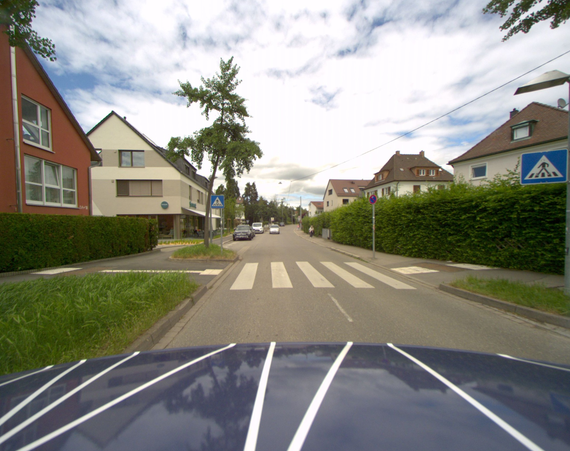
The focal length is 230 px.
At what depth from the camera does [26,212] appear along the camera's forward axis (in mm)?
9496

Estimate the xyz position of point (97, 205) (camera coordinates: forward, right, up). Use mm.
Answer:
(21577, -18610, 2013)

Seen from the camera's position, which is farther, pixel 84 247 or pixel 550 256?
pixel 84 247

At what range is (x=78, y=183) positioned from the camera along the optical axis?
12430 millimetres

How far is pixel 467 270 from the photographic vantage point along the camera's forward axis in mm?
7876

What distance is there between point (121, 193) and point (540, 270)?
28653 mm

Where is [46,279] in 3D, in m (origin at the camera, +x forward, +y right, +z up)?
(6.51, -7.27, -1.64)

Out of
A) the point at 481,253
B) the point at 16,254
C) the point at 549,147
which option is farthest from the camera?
the point at 549,147

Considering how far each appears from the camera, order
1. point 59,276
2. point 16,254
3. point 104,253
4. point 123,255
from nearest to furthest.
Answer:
point 16,254 < point 59,276 < point 104,253 < point 123,255

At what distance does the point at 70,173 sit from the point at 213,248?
9.65 m

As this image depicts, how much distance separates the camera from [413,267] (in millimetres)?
8632

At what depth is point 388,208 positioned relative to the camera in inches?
442

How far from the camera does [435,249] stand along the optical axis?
9.21 metres

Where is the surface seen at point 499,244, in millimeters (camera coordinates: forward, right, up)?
(7623, 6824, -602)

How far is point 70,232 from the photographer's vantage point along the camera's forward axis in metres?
7.69

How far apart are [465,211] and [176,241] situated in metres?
19.9

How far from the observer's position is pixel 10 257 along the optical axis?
619cm

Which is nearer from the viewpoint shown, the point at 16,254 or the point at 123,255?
the point at 16,254

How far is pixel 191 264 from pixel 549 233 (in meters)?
11.6

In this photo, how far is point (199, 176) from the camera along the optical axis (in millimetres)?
38793

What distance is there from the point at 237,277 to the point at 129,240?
642cm

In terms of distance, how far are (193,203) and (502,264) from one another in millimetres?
27259

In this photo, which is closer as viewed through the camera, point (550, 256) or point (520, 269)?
point (550, 256)
